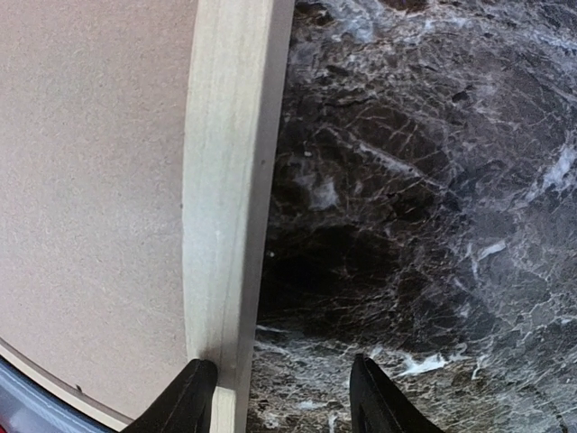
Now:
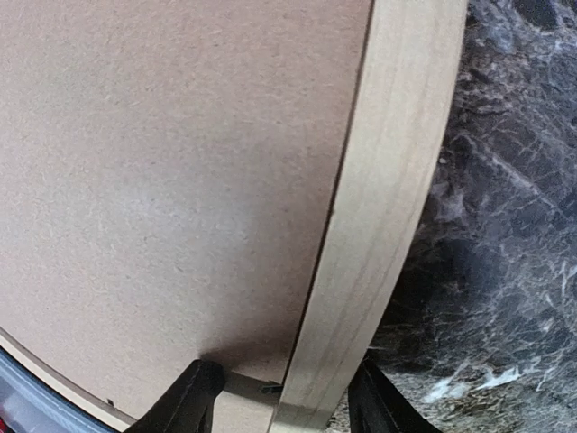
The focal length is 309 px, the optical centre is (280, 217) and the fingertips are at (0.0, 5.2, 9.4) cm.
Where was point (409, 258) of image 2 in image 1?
[292, 245]
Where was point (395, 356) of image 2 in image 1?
[303, 339]
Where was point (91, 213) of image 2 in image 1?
[40, 220]
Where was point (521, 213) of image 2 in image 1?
[403, 196]
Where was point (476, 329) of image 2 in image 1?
[379, 314]
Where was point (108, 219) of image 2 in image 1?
[51, 224]
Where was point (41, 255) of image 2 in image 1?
[11, 258]
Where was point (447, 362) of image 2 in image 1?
[357, 346]
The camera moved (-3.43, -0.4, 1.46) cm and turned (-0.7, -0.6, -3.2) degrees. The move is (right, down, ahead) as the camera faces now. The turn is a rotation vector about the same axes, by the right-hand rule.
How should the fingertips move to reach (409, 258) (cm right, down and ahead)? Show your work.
Same point in image 1: (292, 245)
Lens distortion: too large to triangulate
Depth by eye ≈ 8.7 cm
Right of the camera ≈ 3.9 cm
Down from the camera ≈ 1.2 cm
Offset = (right, down, depth) − fingertips = (3.9, 1.2, 8.7) − (0.0, 5.2, 9.4) = (3.9, -4.0, -0.7) cm
If I closed now, would that point be between the fingertips? no
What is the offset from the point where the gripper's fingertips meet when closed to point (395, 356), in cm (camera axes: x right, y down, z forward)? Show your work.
Same point in image 1: (303, 339)
Lens distortion: too large to triangulate
Depth by eye ≈ 9.9 cm
Right of the camera ≈ 4.2 cm
Down from the camera ≈ 5.1 cm
Offset = (right, down, depth) − fingertips = (4.2, 5.1, 9.9) − (0.0, 5.2, 9.4) = (4.2, -0.1, 0.5) cm
If I closed now, would that point be between the fingertips? maybe
